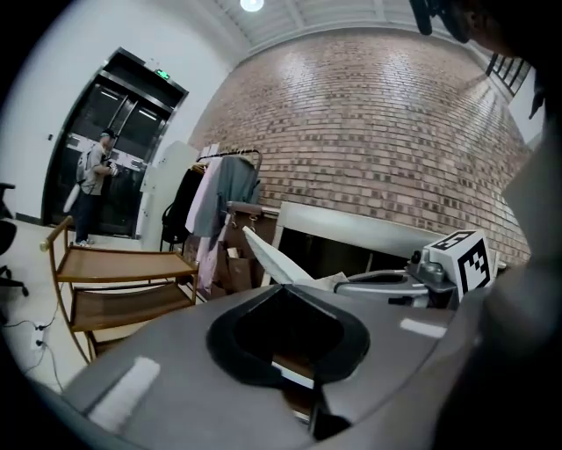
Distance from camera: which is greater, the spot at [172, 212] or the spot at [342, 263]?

the spot at [172, 212]

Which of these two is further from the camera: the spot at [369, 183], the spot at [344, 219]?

the spot at [369, 183]

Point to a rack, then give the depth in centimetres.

[219, 193], 74 centimeters

